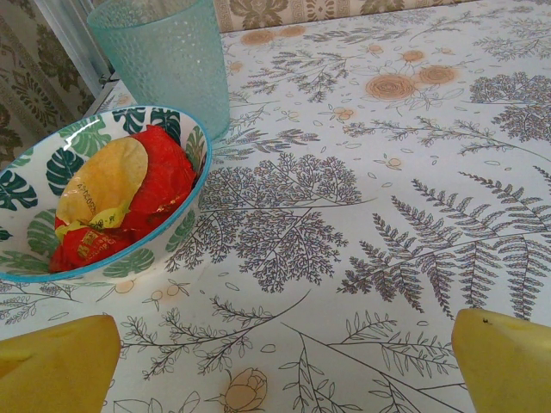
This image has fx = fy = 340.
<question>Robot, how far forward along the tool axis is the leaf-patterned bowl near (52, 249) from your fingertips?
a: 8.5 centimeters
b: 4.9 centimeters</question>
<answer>a</answer>
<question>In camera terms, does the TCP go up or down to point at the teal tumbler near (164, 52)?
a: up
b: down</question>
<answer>a</answer>
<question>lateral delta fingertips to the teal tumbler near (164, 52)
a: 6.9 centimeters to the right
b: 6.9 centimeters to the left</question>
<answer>b</answer>
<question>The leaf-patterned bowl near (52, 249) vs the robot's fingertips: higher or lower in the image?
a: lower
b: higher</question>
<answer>b</answer>
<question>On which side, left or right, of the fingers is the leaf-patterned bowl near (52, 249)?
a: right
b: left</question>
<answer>b</answer>
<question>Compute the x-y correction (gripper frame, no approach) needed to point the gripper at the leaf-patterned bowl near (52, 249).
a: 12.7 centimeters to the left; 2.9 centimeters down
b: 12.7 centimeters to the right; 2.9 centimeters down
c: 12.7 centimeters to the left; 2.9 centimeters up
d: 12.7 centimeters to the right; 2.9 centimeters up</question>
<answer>a</answer>
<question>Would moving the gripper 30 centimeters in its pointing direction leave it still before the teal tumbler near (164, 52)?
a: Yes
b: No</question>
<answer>b</answer>
